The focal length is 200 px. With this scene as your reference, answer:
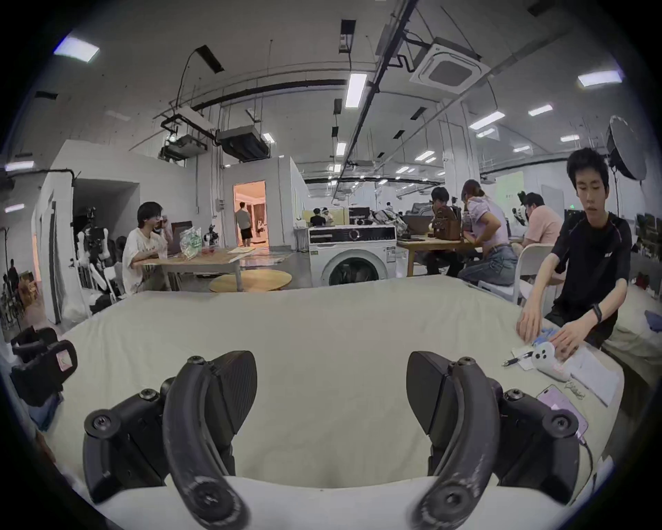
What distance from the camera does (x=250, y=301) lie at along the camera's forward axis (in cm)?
82.4

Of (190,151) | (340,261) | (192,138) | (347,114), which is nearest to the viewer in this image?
(340,261)

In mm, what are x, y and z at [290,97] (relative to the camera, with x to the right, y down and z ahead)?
(-1302, -5391, 4734)

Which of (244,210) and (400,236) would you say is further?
(244,210)

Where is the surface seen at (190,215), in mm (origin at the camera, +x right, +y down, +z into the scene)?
(-4241, -1508, 4814)

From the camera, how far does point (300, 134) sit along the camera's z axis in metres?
7.084

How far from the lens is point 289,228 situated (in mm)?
6088

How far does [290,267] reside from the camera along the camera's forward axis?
13.415ft

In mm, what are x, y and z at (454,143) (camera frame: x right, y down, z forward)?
(4098, -4023, 4818)

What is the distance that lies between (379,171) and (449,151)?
3.262 meters

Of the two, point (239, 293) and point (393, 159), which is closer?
point (239, 293)

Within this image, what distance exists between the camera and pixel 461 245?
3.997 ft

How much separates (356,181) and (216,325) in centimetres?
799.2

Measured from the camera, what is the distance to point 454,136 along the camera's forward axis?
187.14 inches

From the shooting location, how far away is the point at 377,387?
330 mm

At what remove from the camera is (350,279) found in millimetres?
1353

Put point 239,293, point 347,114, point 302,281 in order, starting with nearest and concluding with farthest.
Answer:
point 239,293
point 302,281
point 347,114

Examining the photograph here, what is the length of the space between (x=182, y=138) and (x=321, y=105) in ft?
15.361

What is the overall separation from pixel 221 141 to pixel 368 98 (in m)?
3.777

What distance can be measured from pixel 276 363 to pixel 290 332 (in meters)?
0.151

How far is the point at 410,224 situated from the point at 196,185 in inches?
242.11

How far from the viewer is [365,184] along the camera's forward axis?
7577 millimetres

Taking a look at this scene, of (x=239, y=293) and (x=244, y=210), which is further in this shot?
(x=244, y=210)
